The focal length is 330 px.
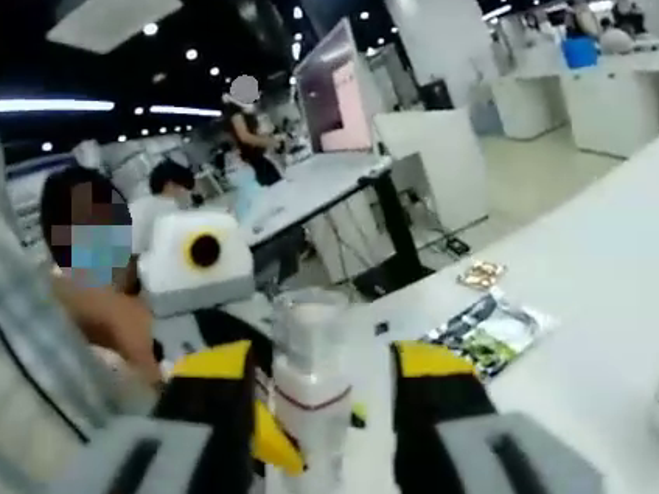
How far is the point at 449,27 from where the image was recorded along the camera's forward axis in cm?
336.8

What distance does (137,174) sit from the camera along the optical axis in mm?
4772

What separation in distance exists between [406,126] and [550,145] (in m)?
1.78

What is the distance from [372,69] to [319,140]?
4.97m

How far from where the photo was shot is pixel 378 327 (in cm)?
44.7

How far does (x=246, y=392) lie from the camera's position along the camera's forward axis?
0.262 ft

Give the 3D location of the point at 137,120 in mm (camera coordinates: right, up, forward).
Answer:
(-3424, 2138, 4718)

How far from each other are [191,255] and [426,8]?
15.090ft

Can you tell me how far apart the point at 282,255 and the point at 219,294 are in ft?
5.88

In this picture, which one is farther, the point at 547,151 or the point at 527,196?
the point at 547,151

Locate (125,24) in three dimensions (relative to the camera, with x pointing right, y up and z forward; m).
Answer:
(-1.714, 1.775, 1.813)

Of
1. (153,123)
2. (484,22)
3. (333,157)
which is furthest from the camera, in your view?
(153,123)

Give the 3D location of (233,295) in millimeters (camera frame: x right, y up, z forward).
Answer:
(-64, -34, 213)

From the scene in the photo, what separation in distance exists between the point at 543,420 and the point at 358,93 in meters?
0.51

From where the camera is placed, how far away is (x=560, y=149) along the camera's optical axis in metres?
2.35

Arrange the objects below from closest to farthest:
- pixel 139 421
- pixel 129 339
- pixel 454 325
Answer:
pixel 139 421
pixel 129 339
pixel 454 325

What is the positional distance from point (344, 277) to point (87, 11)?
8.575 ft

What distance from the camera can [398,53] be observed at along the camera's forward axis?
15.121 feet

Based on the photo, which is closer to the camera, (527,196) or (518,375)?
(518,375)

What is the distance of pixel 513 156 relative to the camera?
8.859 feet

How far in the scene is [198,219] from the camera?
7.53 inches

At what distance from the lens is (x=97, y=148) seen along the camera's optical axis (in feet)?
13.83
